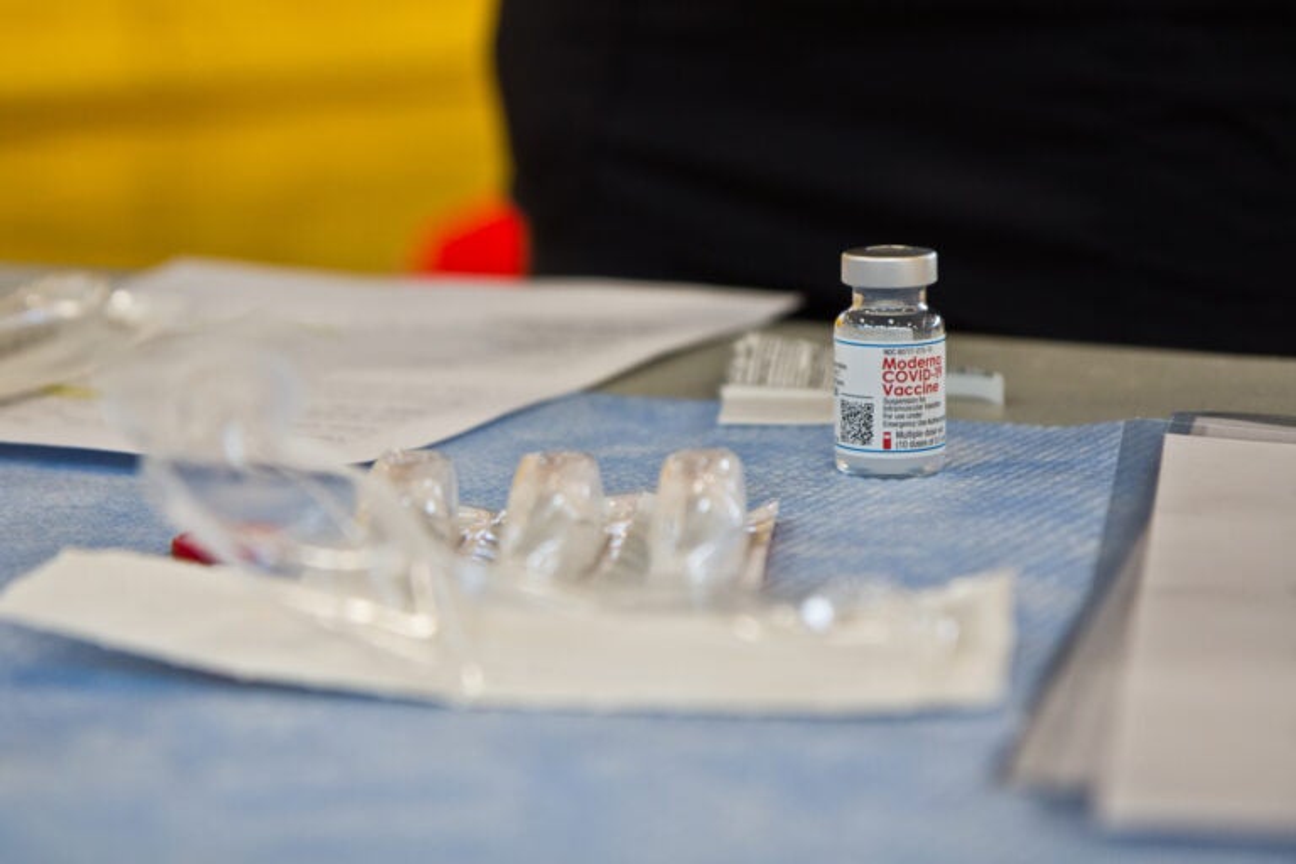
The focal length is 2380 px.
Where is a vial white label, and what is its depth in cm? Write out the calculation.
Pixel: (890, 397)
Edge pixels: (886, 343), (893, 453)
Size in the image = sqrt((893 - 886)^2 + (453 - 343)^2) = 110 px
Physical size ≈ 2.3 cm
Distance = focal length * physical size / size in the image = 2380 * 2.3 / 110 = 49.8 cm
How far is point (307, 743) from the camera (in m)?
0.40
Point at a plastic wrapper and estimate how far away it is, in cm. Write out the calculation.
Pixel: (549, 564)
Edge pixels: (117, 415), (994, 685)
Size in the image = sqrt((994 - 117)^2 + (685 - 415)^2) = 918 px
Physical size ≈ 16.5 cm
Distance = focal length * physical size / size in the image = 2380 * 16.5 / 918 = 42.8 cm
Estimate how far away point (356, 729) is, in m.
0.40
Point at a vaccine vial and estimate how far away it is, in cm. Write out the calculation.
Pixel: (890, 367)
Edge pixels: (890, 247), (890, 476)
Size in the image = 476 - 247 = 229 px
Physical size ≈ 4.9 cm
Distance = focal length * physical size / size in the image = 2380 * 4.9 / 229 = 50.9 cm
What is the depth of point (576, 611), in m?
0.41
